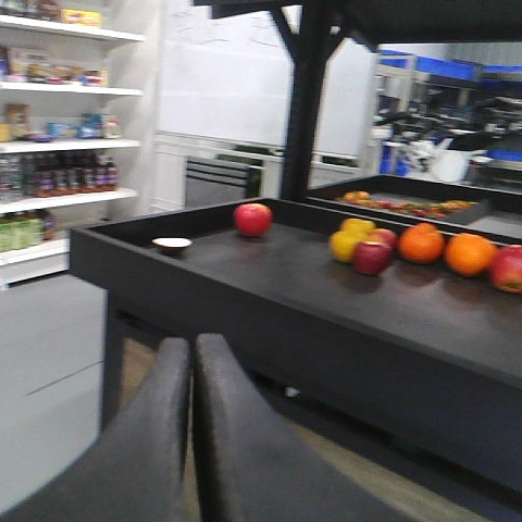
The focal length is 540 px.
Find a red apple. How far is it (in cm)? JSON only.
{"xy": [516, 269], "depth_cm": 108.1}
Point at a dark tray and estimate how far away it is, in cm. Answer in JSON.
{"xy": [508, 216], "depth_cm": 184.4}
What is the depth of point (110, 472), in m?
0.07
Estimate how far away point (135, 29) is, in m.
3.36
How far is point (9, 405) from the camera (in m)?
1.81
